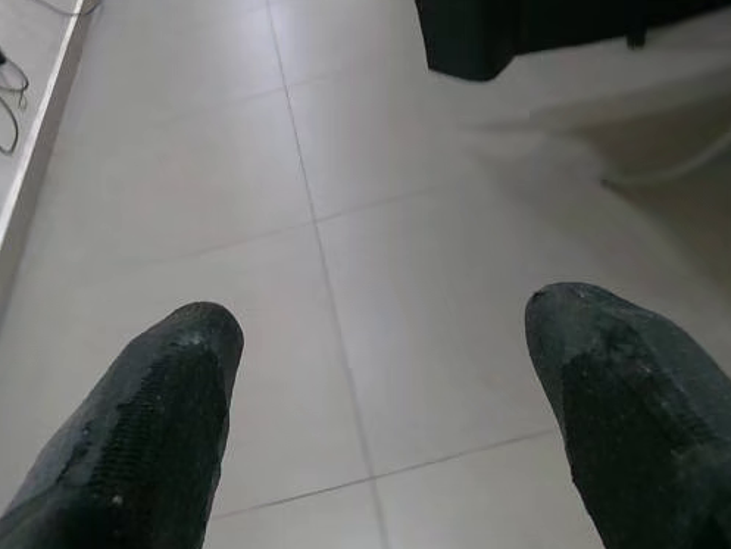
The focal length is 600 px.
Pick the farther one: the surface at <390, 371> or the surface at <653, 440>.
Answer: the surface at <390, 371>
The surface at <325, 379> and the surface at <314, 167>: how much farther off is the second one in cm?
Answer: about 30.7 centimeters
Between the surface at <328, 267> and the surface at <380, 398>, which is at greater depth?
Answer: the surface at <328, 267>
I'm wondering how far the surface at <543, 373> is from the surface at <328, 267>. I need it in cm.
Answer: about 97.8 centimeters
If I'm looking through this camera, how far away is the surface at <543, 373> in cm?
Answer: about 9.7 centimeters
